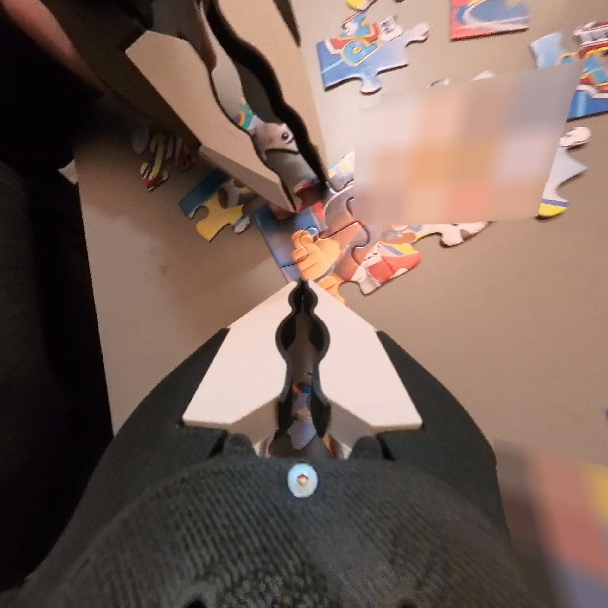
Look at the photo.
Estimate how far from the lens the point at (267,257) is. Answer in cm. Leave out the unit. 17.4
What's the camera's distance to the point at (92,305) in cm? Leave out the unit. 20.5
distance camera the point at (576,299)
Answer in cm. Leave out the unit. 13.2
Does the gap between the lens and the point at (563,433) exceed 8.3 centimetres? Yes.
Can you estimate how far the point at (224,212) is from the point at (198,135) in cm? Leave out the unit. 6.3
